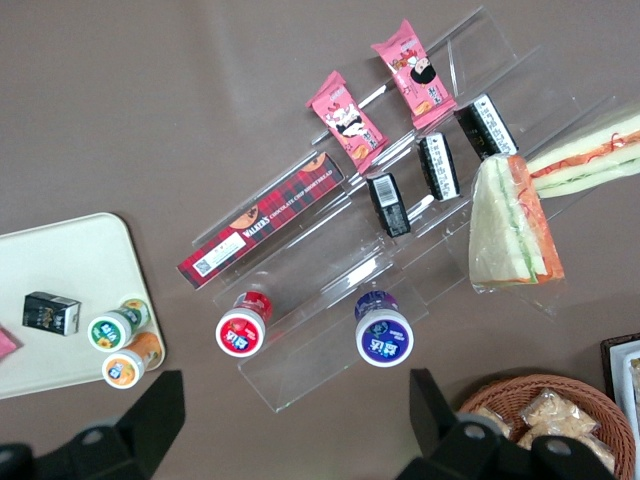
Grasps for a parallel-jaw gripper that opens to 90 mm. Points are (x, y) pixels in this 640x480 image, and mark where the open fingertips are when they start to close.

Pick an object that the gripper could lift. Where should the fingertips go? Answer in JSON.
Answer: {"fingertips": [[217, 310], [272, 340]]}

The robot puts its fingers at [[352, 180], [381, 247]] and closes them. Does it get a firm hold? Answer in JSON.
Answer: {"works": false, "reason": "slips"}

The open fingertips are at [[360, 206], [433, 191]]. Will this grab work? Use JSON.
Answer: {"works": false, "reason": "blocked"}

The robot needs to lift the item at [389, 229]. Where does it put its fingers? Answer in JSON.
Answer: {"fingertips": [[366, 210], [407, 195]]}

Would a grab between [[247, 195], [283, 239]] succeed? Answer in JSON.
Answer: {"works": true}

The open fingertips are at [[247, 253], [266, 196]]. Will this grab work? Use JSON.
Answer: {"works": false, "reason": "too_narrow"}

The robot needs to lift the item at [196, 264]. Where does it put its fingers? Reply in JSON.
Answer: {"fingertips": [[247, 201], [277, 239]]}

